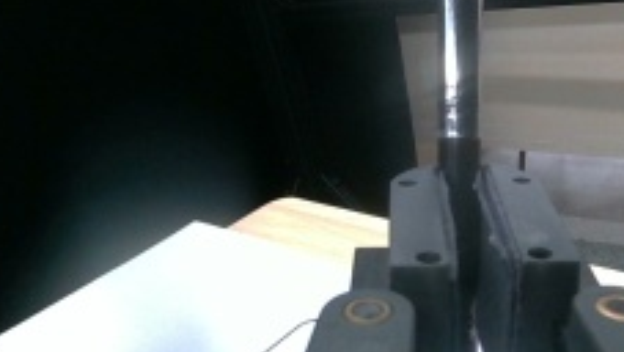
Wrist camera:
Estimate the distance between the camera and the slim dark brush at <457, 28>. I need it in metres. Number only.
0.09

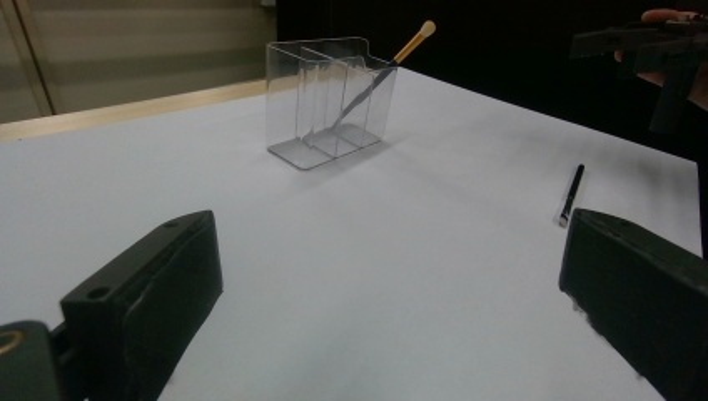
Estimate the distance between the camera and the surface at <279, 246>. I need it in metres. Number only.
0.25

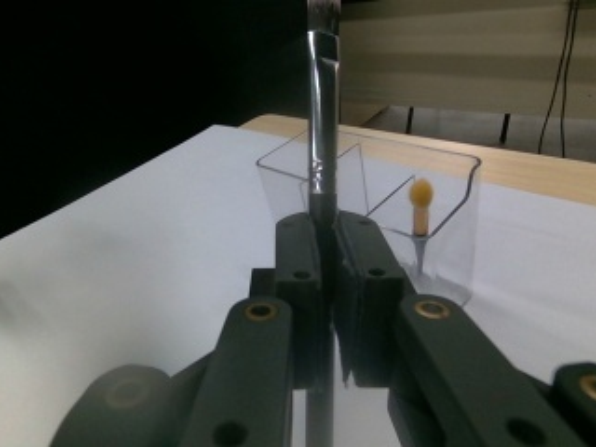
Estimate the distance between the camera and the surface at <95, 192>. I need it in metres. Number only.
0.53

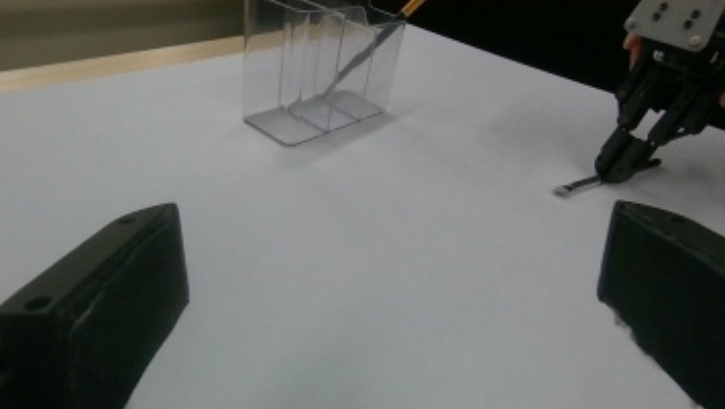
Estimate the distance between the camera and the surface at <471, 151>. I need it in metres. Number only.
0.38

